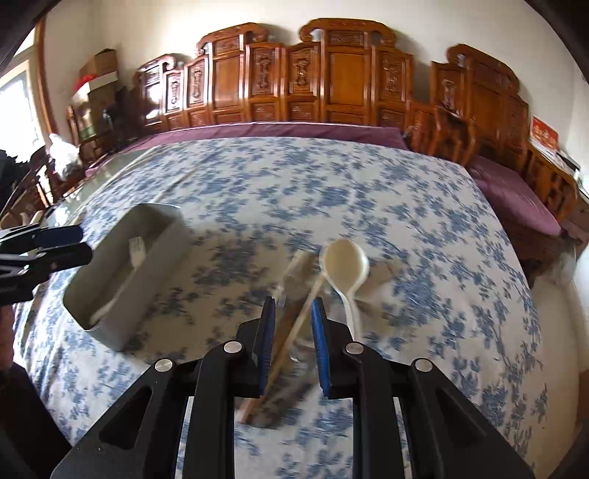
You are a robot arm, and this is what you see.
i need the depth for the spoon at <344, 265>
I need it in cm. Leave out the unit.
24.9
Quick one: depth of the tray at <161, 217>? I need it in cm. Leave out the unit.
30.9
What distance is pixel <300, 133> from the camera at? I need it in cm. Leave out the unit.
92.9
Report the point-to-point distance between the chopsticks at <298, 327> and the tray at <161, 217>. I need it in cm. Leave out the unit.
26.2
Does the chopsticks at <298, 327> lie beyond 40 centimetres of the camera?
no
